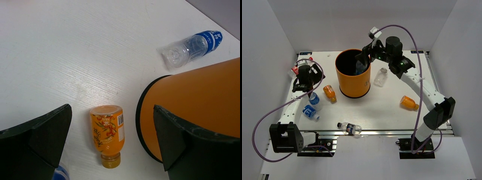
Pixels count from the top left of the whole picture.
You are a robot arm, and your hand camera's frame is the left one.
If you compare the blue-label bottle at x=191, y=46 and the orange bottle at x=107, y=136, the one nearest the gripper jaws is the orange bottle.
